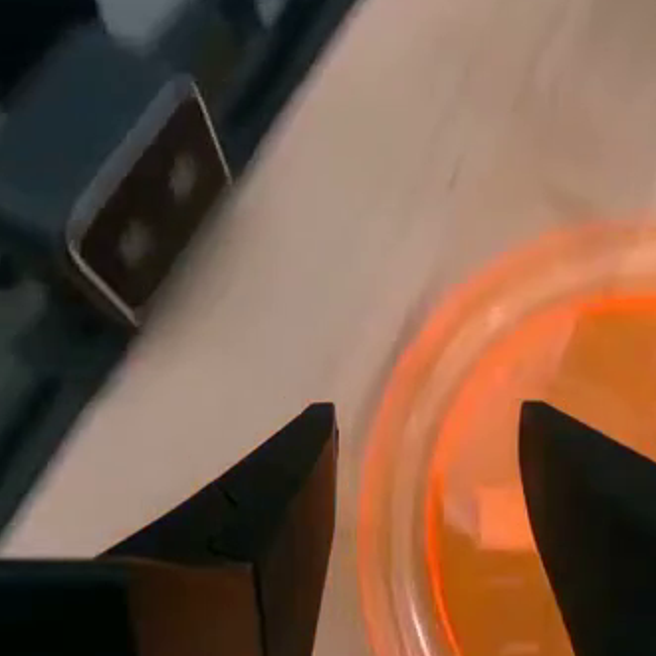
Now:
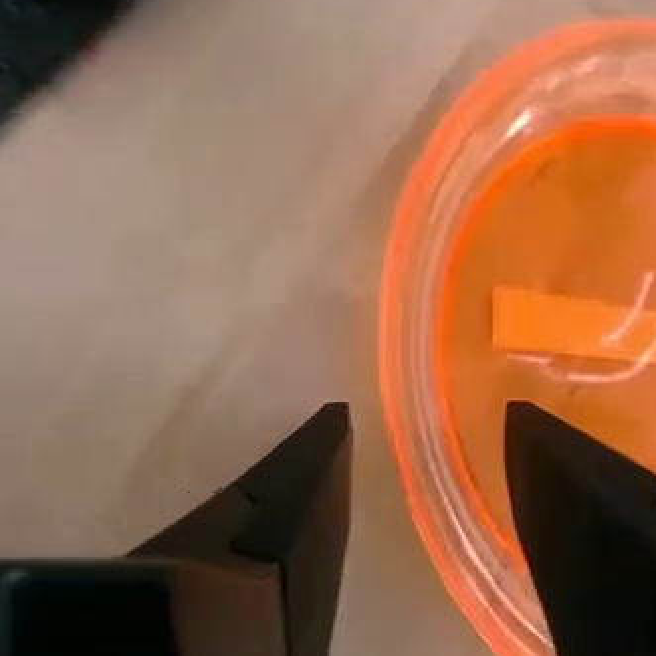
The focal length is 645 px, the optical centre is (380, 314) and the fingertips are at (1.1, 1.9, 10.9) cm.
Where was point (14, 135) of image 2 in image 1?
[93, 416]
